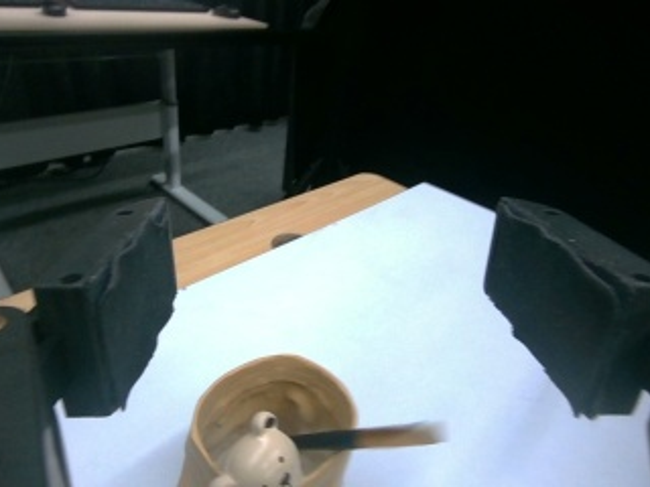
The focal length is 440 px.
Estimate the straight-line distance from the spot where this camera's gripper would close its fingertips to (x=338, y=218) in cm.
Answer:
45.6

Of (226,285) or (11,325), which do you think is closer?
(11,325)

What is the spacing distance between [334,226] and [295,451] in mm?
358

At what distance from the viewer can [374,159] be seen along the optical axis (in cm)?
141.1

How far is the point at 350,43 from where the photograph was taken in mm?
1297

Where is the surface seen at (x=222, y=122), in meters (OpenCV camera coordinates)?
(-0.581, -0.683, 2.462)

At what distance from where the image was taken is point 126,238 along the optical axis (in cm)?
8.4

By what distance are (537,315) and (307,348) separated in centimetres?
26.4

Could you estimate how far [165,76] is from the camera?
158.3 centimetres

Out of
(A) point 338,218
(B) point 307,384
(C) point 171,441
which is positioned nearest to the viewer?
(B) point 307,384

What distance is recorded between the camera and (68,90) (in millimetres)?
1662

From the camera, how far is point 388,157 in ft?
4.447

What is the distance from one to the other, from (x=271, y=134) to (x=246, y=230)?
2.258m

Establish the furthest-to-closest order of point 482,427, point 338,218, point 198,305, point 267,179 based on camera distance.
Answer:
point 267,179, point 338,218, point 198,305, point 482,427

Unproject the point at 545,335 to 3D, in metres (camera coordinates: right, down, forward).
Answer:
(0.044, 0.019, 0.091)

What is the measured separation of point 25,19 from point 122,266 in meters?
1.206

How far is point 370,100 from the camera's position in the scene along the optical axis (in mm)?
1361

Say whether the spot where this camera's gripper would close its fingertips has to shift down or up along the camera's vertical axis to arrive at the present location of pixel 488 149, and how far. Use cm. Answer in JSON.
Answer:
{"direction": "up", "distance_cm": 22.5}

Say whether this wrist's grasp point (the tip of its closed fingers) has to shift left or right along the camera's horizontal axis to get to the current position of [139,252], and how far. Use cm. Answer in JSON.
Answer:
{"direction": "left", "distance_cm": 3.6}

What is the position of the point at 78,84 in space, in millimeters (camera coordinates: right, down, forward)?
(-975, -630, 1679)

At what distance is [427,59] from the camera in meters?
1.161

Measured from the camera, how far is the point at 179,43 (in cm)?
105.7

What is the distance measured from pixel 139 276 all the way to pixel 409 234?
0.448m

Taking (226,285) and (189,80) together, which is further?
(189,80)

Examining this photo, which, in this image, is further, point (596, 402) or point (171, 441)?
point (171, 441)

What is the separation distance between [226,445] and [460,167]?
3.542 ft

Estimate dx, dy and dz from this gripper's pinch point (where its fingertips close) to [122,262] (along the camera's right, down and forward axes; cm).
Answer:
(-3.6, 0.8, -2.9)
